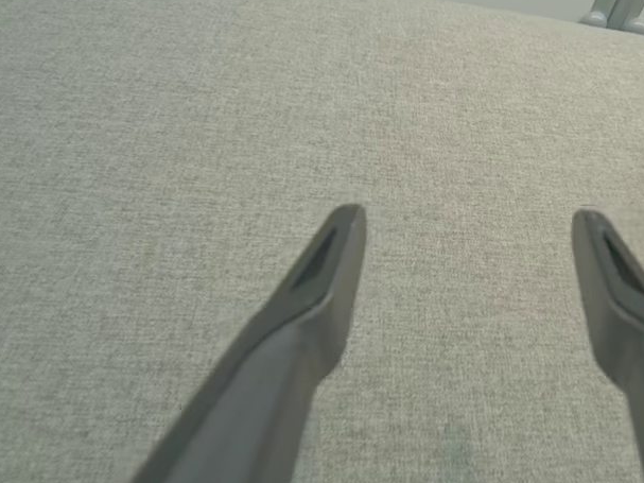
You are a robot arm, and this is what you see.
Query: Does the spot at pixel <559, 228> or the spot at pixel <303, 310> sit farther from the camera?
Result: the spot at pixel <559, 228>
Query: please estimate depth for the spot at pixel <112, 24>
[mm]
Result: 282 millimeters
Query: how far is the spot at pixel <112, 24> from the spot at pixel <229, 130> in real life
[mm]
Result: 104 millimeters
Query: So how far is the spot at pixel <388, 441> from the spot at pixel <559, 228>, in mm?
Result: 109 millimeters
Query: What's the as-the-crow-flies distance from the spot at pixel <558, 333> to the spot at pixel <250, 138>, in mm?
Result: 147 millimeters
